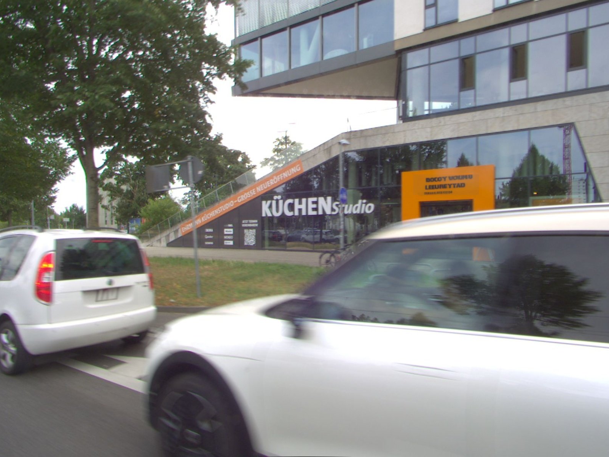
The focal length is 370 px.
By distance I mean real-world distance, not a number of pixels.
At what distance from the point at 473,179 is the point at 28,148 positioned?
18651 mm

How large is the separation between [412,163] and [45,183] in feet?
77.5

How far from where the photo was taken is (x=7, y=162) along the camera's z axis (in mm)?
15081

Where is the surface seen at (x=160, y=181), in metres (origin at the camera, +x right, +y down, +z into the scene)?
(-3.20, -1.00, 8.34)

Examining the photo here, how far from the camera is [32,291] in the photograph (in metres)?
4.04

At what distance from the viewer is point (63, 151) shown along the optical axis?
18.4m

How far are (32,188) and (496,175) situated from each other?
66.3 ft

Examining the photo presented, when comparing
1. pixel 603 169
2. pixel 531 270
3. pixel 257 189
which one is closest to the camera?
pixel 531 270

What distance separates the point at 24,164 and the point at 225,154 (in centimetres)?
890

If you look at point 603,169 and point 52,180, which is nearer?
point 603,169

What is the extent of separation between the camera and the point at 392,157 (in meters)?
30.4

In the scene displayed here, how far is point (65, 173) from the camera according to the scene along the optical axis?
53.4 ft

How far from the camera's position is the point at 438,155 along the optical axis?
103 ft

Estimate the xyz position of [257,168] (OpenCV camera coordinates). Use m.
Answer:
(-9.19, -11.18, 72.66)

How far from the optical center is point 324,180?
115 ft

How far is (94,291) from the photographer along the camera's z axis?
14.6 feet

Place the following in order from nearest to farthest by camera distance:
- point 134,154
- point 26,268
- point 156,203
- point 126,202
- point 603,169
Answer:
point 26,268 < point 134,154 < point 603,169 < point 156,203 < point 126,202

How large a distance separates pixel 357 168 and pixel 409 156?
15.7ft

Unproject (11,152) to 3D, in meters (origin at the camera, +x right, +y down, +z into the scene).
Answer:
(-12.57, -3.11, 16.03)

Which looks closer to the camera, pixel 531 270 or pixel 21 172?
pixel 531 270

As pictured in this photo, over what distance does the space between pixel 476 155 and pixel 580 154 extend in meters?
3.76

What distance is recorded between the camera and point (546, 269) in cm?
142

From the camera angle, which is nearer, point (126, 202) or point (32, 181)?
point (32, 181)
